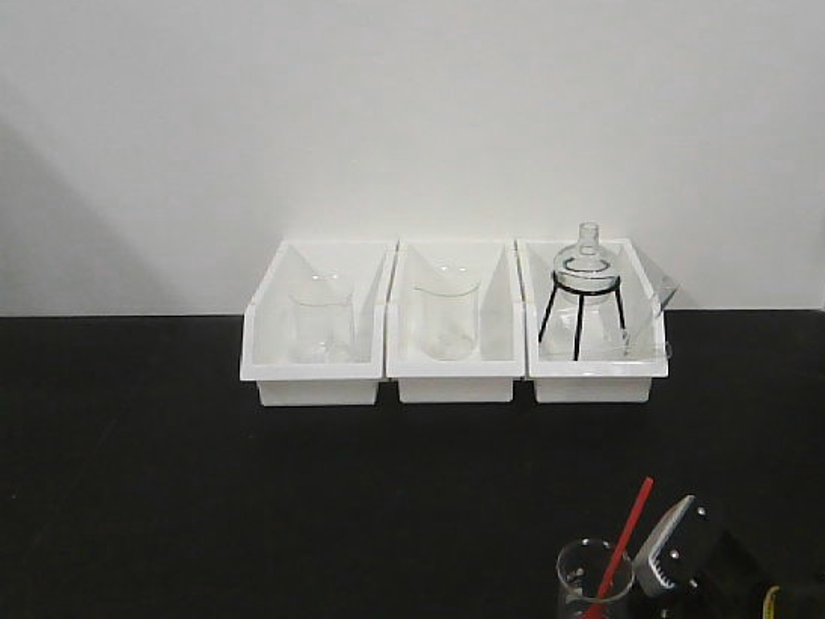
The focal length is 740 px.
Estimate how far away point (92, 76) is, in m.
0.902
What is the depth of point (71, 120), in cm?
92.6
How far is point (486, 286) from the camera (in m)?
1.018
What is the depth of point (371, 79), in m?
0.914
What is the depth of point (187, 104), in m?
0.928
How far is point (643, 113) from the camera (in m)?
0.938
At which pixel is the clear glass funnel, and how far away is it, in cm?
(646, 293), 88.2 cm
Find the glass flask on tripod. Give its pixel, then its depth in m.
(585, 274), 0.888 m
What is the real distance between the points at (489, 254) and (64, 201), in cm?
56.1
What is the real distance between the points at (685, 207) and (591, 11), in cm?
28.4
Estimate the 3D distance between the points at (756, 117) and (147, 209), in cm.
80.6
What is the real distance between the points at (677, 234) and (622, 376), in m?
0.266
